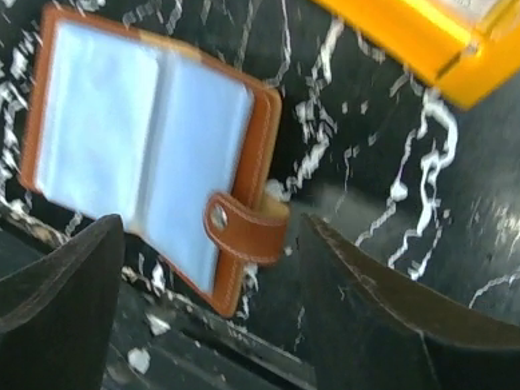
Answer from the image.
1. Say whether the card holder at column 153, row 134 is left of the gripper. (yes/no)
yes
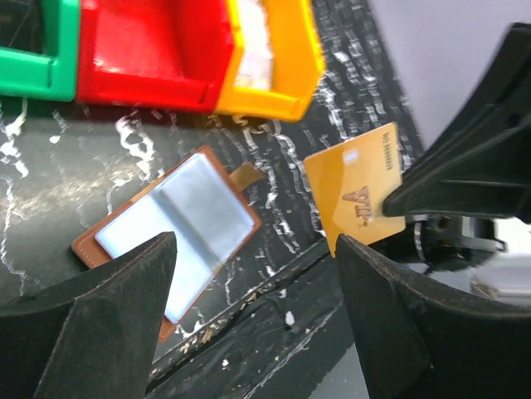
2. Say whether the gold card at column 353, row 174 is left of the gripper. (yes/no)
no
